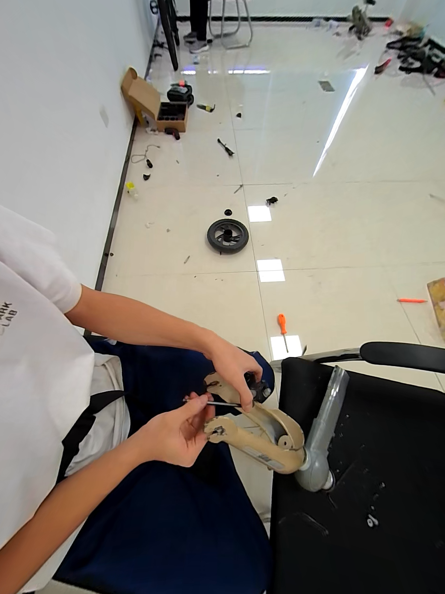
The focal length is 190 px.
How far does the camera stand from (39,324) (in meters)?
0.248

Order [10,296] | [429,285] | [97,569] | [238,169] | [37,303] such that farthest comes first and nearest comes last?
[238,169], [429,285], [97,569], [37,303], [10,296]

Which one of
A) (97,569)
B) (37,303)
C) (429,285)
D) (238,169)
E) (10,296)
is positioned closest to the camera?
(10,296)

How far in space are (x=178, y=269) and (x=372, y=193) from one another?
5.501ft

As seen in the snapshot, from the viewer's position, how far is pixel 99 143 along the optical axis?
3.929 ft

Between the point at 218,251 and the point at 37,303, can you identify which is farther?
the point at 218,251

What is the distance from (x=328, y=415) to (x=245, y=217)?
1.258 m

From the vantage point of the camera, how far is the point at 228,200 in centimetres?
148.2

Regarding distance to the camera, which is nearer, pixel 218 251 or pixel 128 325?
pixel 128 325

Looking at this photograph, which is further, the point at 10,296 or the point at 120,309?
the point at 120,309

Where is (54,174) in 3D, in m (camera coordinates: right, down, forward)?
(-0.925, -0.671, 1.064)

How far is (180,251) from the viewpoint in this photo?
1235 millimetres

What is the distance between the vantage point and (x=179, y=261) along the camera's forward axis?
3.972 feet

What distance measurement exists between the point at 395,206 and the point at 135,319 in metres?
2.066

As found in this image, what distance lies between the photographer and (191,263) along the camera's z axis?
1.205 meters

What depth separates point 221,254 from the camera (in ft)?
4.050

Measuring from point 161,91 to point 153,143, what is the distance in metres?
0.691

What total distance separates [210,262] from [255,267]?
0.284 meters

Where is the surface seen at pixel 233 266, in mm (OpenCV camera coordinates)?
(68, -191, 1205)

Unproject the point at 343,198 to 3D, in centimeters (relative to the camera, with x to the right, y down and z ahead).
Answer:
(94.6, -76.9, 150.8)

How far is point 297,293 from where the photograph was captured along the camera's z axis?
1.139m

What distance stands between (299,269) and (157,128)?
69.22 inches

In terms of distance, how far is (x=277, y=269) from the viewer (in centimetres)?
120.8
